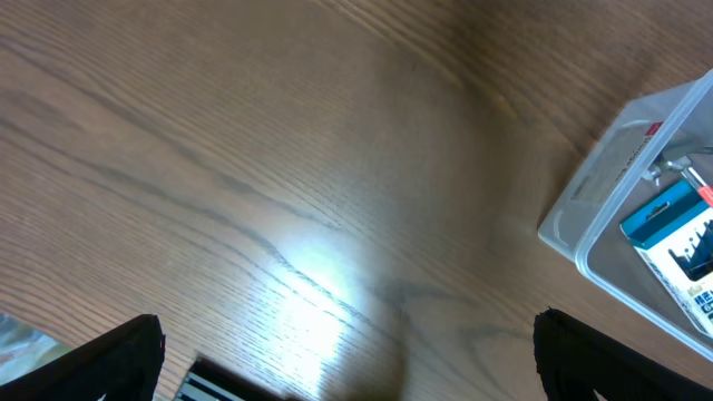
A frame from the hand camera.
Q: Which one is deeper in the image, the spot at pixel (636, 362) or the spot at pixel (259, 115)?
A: the spot at pixel (259, 115)
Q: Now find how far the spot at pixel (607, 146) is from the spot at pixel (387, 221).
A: 21.9 cm
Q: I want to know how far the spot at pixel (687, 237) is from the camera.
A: 34.0 cm
